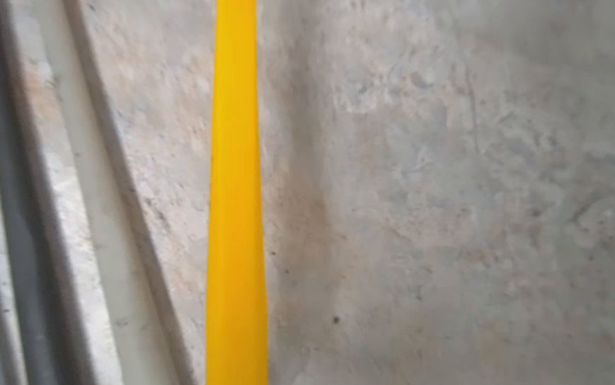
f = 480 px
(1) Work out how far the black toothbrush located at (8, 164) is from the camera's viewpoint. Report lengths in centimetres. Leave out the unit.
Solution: 10.2
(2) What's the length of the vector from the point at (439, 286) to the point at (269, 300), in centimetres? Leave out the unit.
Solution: 3.9
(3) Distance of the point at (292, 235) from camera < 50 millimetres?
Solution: Nope
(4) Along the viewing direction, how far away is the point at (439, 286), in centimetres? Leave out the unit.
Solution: 11.7
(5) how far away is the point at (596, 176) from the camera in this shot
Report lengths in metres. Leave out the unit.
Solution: 0.115
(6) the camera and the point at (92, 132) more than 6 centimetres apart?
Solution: Yep
